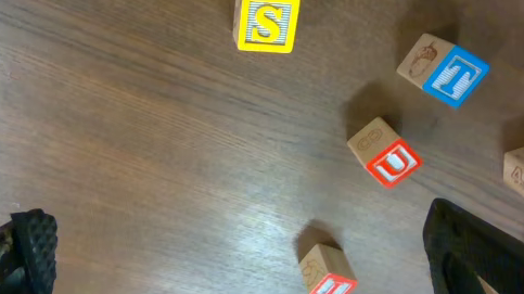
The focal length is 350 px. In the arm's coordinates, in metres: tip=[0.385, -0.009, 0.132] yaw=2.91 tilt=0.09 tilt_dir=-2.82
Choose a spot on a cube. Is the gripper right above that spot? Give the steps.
Cube: at (266, 10)
Spot straight below the gripper: (211, 67)
Gap right in the image ≈ 0.029 m
Gap up in the image ≈ 0.040 m
Image right, in the arm's axes = (cos(yaw), sin(yaw)) = (cos(2.91), sin(2.91)) = (-0.973, 0.230)
Image up, in the arm's axes = (-sin(yaw), cos(yaw)) = (-0.230, -0.973)
Move = gap right × image right + gap up × image up = 0.029 × (-0.973, 0.230) + 0.040 × (-0.230, -0.973) = (-0.037, -0.032) m
New position = tip + move = (0.385, -0.009) + (-0.037, -0.032) = (0.348, -0.041) m
Distance to move = √((-0.037)² + (-0.032)²) = 0.049 m
Lined up (within 0.02 m)? 0.049 ≥ 0.02, so no
